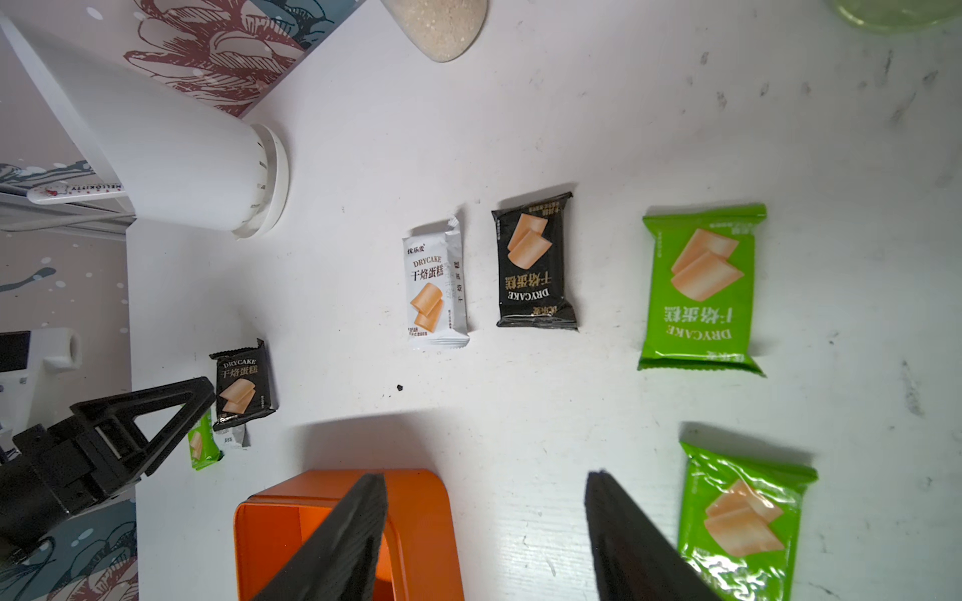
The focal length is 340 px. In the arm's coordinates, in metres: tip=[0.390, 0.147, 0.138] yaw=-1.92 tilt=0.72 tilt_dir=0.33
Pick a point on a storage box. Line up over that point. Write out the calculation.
Storage box: pixel (421, 520)
Where the gripper would land: (584, 403)
Error right in the image ≈ -0.101 m
Error up in the image ≈ -0.077 m
Image right, in the arm's axes = (cos(yaw), sin(yaw)) = (cos(-1.92), sin(-1.92)) = (-0.342, -0.940)
Image up, in the arm's axes = (-sin(yaw), cos(yaw)) = (0.940, -0.342)
Move = error right × image right + error up × image up = -0.101 × (-0.342, -0.940) + (-0.077) × (0.940, -0.342) = (-0.038, 0.121) m
New position = tip + move = (0.390, 0.147) + (-0.038, 0.121) = (0.352, 0.268) m
Distance to move = √((-0.038)² + 0.121²) = 0.127 m
Already lined up (within 0.02 m)? 0.127 ≥ 0.02, so no
